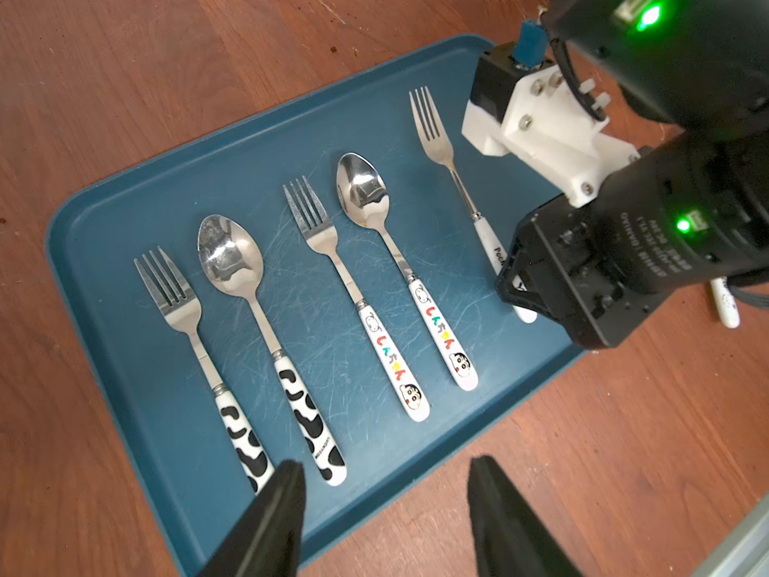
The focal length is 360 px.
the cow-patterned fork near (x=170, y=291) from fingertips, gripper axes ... Left 0.15 metres / down 0.04 metres / forward 0.14 metres
